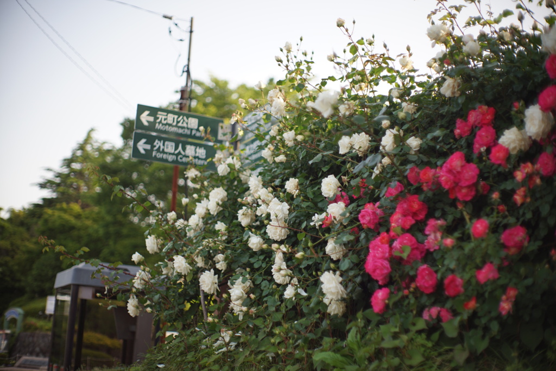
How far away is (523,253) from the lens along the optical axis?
5.08 feet

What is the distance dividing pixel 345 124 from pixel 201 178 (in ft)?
6.87

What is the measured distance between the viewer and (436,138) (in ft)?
6.88

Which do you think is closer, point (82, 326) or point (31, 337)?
point (82, 326)

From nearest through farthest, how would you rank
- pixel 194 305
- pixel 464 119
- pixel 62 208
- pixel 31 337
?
pixel 464 119
pixel 194 305
pixel 31 337
pixel 62 208

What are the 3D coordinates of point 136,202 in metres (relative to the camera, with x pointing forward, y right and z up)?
(3.55, -1.24, -0.15)

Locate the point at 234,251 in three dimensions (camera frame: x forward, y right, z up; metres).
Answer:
(2.89, -0.31, -0.47)

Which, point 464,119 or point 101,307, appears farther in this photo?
point 101,307

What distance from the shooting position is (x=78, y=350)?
16.5 feet

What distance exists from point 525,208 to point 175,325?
102 inches

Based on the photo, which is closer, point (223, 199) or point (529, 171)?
point (529, 171)

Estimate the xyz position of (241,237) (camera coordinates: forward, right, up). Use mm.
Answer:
(2930, -266, -374)

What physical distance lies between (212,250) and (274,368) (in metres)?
1.09

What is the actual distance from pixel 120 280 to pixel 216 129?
2.36 m

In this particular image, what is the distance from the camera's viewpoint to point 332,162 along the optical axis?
2.53 metres

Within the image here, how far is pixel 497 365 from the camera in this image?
1.64m

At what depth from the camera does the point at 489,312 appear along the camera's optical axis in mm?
1596

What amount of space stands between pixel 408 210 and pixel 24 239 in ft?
101

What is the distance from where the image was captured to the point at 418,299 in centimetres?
175

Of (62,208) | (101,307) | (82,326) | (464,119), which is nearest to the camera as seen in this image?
(464,119)

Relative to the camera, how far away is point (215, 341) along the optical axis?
268cm

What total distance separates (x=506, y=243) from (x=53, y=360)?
5.91m

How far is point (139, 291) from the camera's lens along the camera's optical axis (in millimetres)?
3648
